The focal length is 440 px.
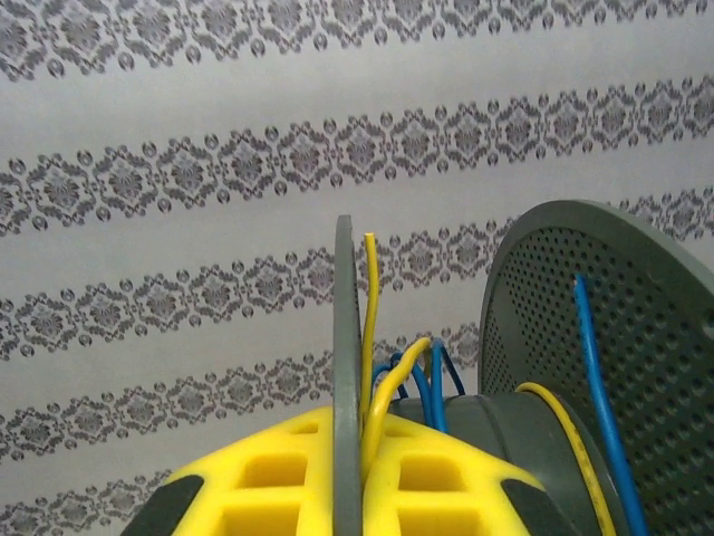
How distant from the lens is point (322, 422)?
0.084 metres

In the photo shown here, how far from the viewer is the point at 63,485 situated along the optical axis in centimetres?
54.5

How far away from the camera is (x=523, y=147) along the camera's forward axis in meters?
0.496

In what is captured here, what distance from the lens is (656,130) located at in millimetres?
516

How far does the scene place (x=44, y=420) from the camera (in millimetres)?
508

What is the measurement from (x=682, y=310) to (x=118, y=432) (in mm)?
598

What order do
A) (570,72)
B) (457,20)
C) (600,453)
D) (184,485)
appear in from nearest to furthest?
(184,485), (600,453), (457,20), (570,72)

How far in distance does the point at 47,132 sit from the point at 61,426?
33.7 centimetres

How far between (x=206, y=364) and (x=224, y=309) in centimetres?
7.5

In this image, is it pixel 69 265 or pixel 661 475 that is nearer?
pixel 661 475

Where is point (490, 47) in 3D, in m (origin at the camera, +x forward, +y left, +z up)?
(0.450, -0.145, 0.232)

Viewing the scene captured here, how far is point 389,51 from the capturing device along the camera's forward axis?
1.425ft

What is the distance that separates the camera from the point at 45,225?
1.416ft

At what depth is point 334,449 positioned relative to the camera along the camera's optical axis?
0.197 feet

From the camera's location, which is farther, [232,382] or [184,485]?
[232,382]

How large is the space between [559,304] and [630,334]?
3.4cm

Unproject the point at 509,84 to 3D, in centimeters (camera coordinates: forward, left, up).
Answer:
(46.7, -17.1, 20.1)

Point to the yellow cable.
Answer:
(370,302)
